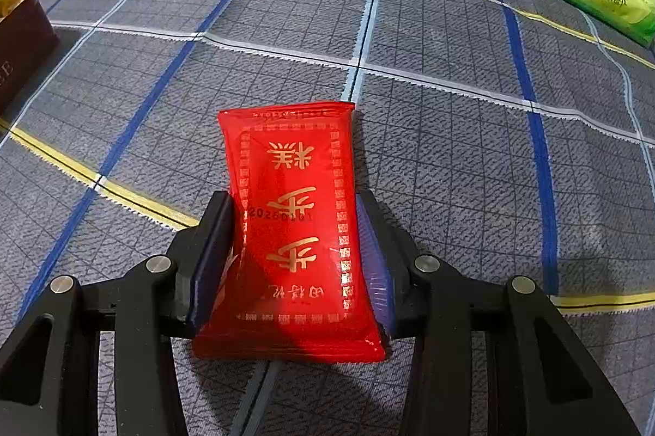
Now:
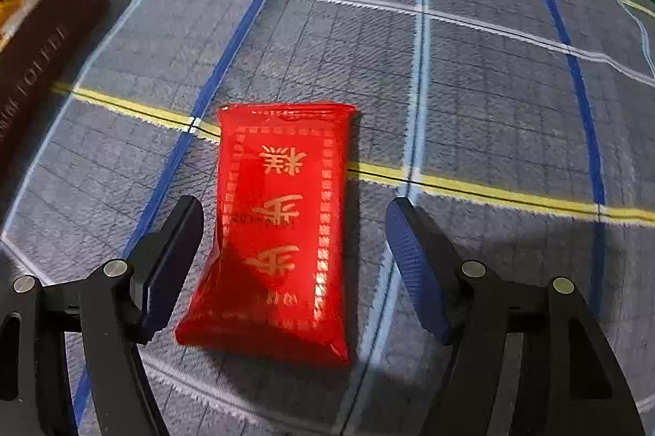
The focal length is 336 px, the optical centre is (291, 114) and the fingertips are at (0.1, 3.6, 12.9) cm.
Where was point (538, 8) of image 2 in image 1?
[500, 59]
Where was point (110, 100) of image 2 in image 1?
[37, 145]
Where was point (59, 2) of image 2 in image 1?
[8, 39]
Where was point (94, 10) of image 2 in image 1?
[42, 48]
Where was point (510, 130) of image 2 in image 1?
[442, 208]
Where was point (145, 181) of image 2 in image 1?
[51, 231]
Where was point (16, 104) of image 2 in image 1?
out of view
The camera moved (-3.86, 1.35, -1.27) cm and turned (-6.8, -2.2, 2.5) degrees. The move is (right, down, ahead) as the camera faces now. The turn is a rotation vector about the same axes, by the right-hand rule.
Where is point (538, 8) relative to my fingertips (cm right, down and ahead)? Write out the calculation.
Same point in image 1: (500, 59)
Lens distortion: too large to triangulate
Depth by eye: about 18.1 cm
Right of the camera: about 17.4 cm
Down from the camera: about -7.4 cm
From the fingertips = (right, down, depth) - fingertips = (17.4, -7.4, 18.1) - (0.1, 3.6, 12.9) = (17.3, -11.0, 5.2) cm
Between the fingers? no
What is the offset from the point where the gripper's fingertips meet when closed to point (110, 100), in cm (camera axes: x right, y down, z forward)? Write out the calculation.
Same point in image 1: (37, 145)
Lens distortion: too large to triangulate
Depth by eye: about 17.9 cm
Right of the camera: about -10.8 cm
Down from the camera: about -0.8 cm
From the fingertips = (right, down, depth) - fingertips = (-10.8, -0.8, 17.9) - (0.1, 3.6, 12.9) = (-10.9, -4.4, 5.0) cm
Between the fingers? no
